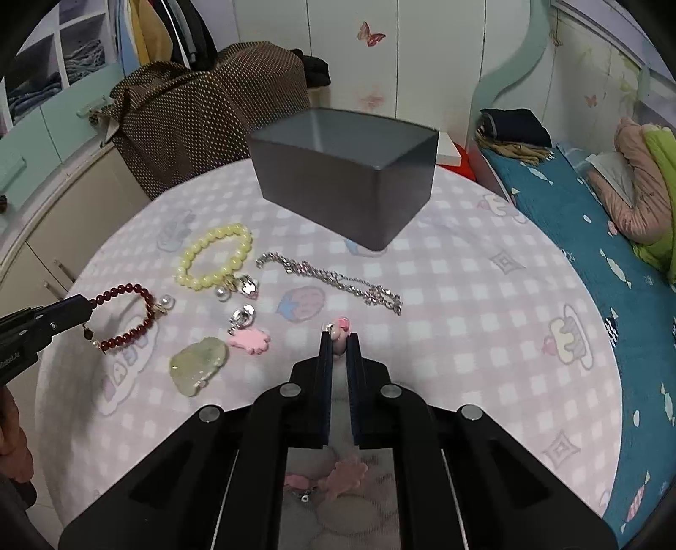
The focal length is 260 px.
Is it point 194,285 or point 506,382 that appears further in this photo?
point 194,285

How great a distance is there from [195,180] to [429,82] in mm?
1157

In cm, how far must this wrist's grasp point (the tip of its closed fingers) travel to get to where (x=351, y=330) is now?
2.4

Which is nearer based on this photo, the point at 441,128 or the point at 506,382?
the point at 506,382

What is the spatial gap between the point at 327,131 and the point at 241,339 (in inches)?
6.46

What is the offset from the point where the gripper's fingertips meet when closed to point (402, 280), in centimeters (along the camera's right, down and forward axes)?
(4.2, -3.3, 4.2)

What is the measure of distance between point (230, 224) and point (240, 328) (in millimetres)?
105

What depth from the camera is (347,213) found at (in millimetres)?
180

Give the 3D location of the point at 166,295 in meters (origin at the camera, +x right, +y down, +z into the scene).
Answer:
(-0.141, 0.016, 0.181)

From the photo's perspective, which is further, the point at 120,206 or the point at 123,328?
the point at 120,206

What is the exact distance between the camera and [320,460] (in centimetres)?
10.6

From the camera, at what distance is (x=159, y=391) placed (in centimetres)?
13.1

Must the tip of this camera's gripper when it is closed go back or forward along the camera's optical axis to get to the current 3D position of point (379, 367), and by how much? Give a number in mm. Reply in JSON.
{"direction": "back", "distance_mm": 35}

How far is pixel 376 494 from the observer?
92 mm

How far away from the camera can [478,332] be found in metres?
0.141

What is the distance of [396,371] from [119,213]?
924 mm

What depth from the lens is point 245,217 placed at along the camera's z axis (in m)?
0.232

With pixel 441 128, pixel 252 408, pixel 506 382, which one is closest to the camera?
pixel 252 408

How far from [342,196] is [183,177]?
0.724 meters

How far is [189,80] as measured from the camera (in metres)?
0.423

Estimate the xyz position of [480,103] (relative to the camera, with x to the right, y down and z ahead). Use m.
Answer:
(0.672, -0.813, 0.892)

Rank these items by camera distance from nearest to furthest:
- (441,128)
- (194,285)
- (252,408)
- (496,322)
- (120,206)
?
1. (252,408)
2. (496,322)
3. (194,285)
4. (120,206)
5. (441,128)

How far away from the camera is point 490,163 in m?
0.853

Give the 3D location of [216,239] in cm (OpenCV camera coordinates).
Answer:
(-10.9, -3.3, 21.8)

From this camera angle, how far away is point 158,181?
0.691 m

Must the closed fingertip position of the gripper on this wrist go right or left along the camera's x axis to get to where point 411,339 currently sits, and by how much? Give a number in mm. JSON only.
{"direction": "right", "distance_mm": 42}

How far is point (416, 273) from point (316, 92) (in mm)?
1219
